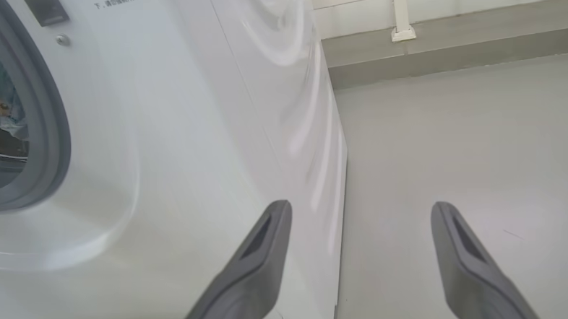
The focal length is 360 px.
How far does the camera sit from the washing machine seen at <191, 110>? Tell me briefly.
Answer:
It's 27.3 centimeters away.
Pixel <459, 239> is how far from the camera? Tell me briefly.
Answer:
8.2 centimeters from the camera.
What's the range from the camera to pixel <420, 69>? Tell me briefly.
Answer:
It's about 99.2 centimeters away.
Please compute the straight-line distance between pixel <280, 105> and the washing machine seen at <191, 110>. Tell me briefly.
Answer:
I'd say 13.1 centimeters.
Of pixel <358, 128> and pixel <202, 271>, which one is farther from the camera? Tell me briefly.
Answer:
Pixel <358, 128>, it's more distant.
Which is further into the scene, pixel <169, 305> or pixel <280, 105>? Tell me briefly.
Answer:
That would be pixel <169, 305>.
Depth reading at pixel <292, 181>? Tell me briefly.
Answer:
That's 39.5 centimeters.
